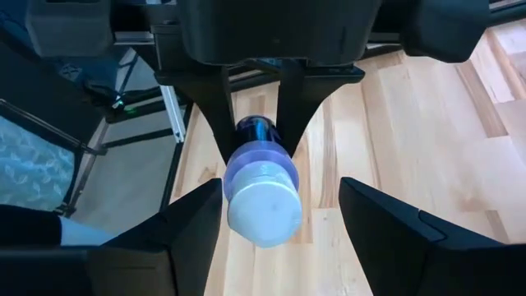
Query: What is the fingertip distance to the white cap at (263, 215), in centimetres?
Result: 1.7 centimetres
